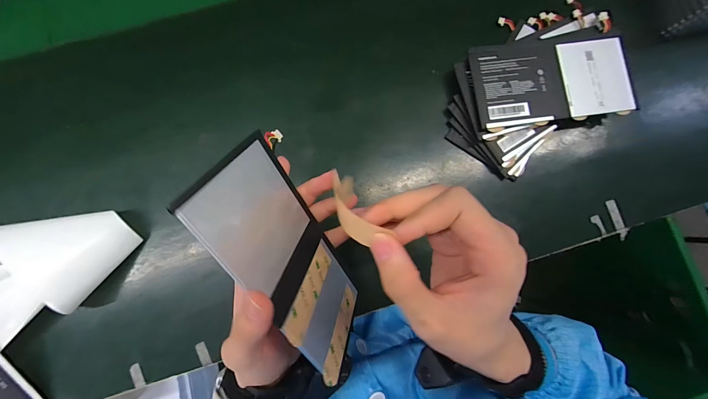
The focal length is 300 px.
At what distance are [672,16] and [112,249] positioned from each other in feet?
2.179

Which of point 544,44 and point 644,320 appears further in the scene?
point 644,320

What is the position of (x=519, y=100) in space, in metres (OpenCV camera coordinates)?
(0.174, -0.104, 0.315)

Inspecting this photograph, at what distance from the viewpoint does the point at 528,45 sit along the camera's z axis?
1.072 feet

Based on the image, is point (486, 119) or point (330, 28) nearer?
point (486, 119)

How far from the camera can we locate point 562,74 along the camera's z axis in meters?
0.319

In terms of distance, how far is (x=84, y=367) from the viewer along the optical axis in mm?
312

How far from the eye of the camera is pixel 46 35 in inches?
15.20

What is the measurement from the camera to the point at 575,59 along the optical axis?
32.2 cm

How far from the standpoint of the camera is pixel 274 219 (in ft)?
0.672

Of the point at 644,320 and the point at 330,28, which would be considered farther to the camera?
the point at 644,320

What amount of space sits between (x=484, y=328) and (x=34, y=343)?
1.398 feet

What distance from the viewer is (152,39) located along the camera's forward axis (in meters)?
0.345

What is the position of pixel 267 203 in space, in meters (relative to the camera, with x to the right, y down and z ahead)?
(-0.058, 0.003, 0.202)

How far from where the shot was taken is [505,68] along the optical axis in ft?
1.049

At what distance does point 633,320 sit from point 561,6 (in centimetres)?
59.9

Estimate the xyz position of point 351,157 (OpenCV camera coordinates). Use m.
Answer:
(-0.002, -0.048, 0.338)

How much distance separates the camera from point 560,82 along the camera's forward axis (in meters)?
0.318

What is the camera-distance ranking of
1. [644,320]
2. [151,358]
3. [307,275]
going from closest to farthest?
[307,275]
[151,358]
[644,320]

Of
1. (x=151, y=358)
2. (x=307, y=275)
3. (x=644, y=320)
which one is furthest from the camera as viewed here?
(x=644, y=320)

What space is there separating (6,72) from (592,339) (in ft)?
2.239

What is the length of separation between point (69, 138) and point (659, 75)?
897 millimetres

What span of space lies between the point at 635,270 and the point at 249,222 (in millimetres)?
720
